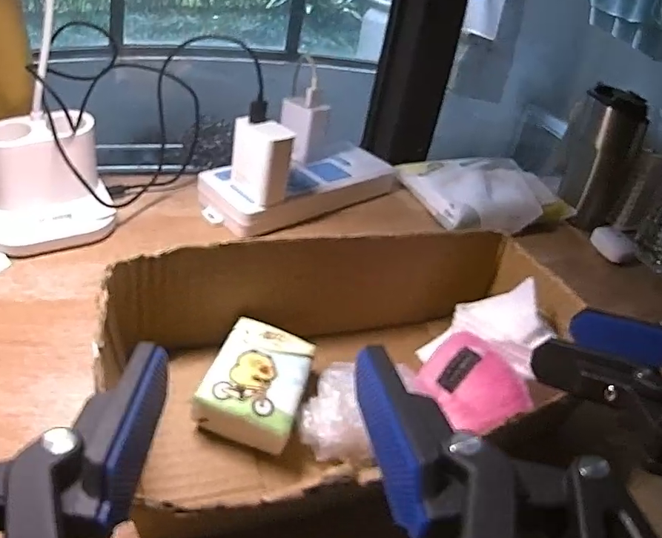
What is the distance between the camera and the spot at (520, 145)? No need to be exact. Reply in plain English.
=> The spot at (520, 145) sits 88 inches from the camera.
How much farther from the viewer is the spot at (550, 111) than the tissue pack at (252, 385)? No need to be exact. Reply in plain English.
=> The camera's distance to the spot at (550, 111) is greater than its distance to the tissue pack at (252, 385) by 69 inches.
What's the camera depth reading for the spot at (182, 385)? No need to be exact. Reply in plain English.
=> Seen from the camera, the spot at (182, 385) lies at a depth of 9 inches.
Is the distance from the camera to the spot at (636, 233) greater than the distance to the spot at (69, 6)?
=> Yes
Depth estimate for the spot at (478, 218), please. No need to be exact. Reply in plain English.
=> Along the camera's viewing axis, the spot at (478, 218) is 16 inches out.
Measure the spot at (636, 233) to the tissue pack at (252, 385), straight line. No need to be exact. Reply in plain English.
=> The Euclidean distance from the spot at (636, 233) to the tissue pack at (252, 385) measures 20 inches.
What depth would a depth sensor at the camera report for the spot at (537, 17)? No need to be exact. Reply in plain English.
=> The depth of the spot at (537, 17) is 72 inches.
